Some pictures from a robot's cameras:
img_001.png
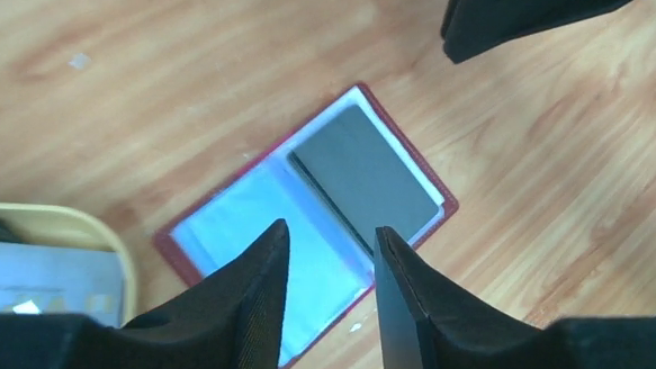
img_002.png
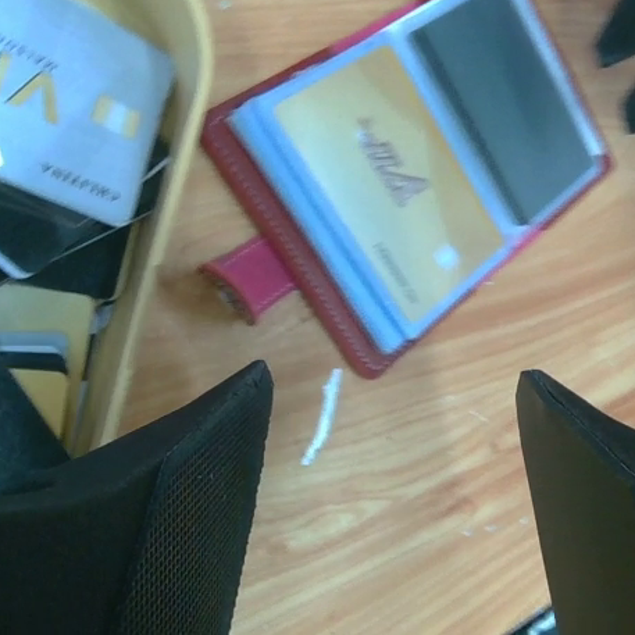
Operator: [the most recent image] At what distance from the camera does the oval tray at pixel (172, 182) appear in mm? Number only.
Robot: 146
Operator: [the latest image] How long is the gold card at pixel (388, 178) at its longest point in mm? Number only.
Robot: 85
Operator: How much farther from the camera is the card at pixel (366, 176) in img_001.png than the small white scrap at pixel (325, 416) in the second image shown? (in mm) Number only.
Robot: 88
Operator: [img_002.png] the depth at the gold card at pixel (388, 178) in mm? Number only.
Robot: 208
